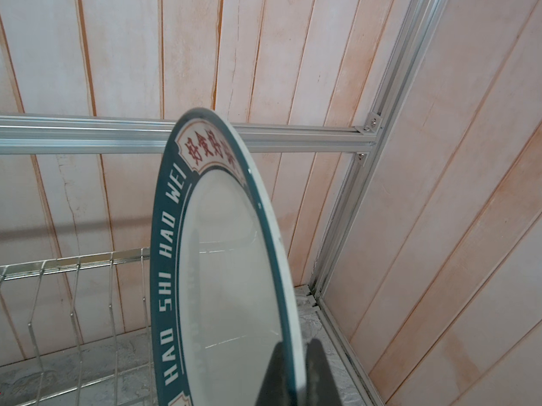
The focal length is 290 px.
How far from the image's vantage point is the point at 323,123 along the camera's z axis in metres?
0.482

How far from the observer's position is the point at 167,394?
0.691 feet

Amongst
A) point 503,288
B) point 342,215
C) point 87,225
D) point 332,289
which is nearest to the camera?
point 503,288

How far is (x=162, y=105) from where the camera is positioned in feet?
1.262

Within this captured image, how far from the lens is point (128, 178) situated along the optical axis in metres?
0.423

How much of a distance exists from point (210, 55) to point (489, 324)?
507mm

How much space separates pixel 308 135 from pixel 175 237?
286mm

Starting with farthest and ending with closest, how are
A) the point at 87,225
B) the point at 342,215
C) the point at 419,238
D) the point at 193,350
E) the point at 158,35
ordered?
the point at 342,215 > the point at 419,238 > the point at 87,225 > the point at 158,35 > the point at 193,350

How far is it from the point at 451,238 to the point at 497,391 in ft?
0.657

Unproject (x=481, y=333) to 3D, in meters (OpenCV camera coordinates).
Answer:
(0.302, 0.175, 0.394)

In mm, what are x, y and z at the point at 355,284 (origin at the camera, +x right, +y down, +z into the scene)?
(186, 168, 629)

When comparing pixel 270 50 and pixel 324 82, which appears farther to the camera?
pixel 324 82

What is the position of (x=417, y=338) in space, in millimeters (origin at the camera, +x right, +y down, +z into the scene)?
(257, 222, 493)

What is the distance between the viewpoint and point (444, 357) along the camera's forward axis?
1.475 feet

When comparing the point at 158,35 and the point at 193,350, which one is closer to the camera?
the point at 193,350

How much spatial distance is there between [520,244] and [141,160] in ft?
1.666

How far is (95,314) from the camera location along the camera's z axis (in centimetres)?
53.0

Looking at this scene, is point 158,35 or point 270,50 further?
point 270,50

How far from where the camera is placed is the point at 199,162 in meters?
0.177

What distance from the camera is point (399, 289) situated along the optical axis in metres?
0.522

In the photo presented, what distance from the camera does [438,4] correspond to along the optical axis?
0.386 m

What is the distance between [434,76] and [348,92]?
0.132m

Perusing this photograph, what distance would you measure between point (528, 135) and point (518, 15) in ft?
0.447
